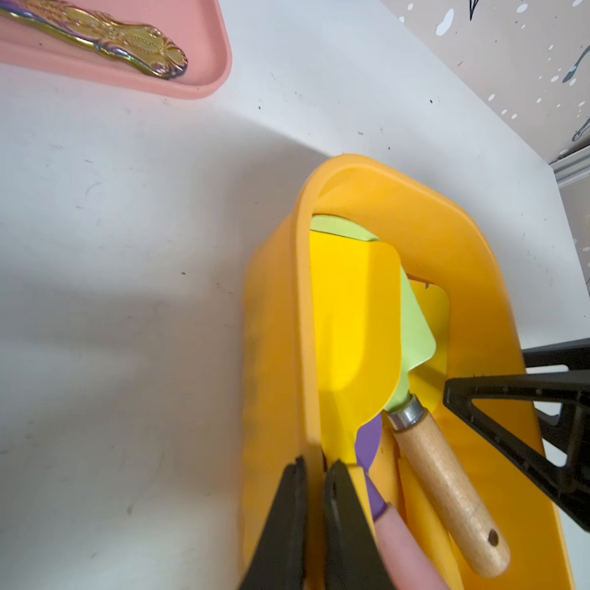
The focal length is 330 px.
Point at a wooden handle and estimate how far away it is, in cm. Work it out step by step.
Location: (422, 441)
Opposite edges: (436, 509), (473, 487)
Apparent size = √((473 − 436)² + (509 − 487)²) = 43 px
Physical size ≈ 2.1 cm
Distance from the camera = focal length × physical size ÷ apparent size = 330 × 2.1 ÷ 43 = 16.1 cm
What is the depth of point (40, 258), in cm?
11.9
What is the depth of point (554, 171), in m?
0.712
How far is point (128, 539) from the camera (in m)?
0.115
